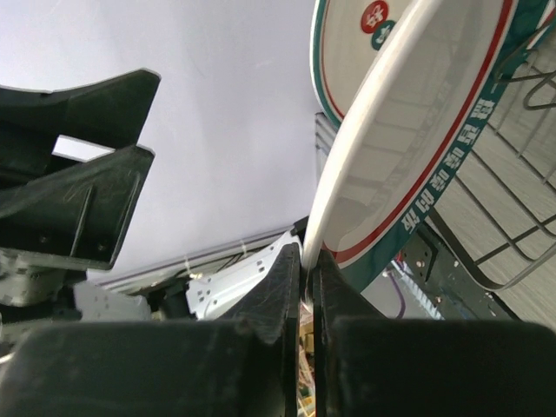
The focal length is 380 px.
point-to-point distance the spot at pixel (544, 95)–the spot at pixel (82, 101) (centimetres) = 34.5
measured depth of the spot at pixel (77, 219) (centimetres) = 22.9
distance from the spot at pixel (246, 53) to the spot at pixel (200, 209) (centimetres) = 34.0
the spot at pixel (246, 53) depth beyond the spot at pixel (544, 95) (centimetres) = 38.4
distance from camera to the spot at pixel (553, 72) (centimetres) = 25.7
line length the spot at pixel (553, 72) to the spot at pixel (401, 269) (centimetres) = 37.6
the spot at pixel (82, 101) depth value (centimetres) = 27.1
